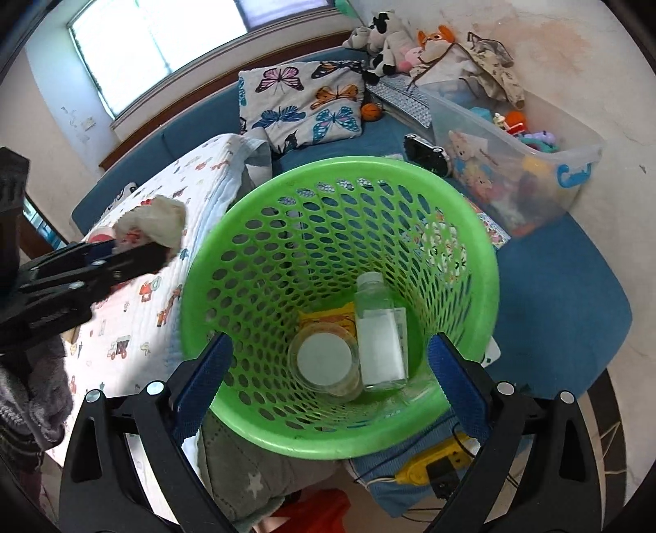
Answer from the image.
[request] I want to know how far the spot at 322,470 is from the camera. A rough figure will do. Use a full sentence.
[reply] The distance from the camera to the spot at 322,470 is 32 cm.
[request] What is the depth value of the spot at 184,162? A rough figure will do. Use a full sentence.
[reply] The scene depth at the spot at 184,162 is 49 cm.
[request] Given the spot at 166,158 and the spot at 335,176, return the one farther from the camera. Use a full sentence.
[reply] Of the spot at 166,158 and the spot at 335,176, the one with the larger depth is the spot at 166,158.
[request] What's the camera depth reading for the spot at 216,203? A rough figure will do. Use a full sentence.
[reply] The distance from the camera to the spot at 216,203 is 31 cm.
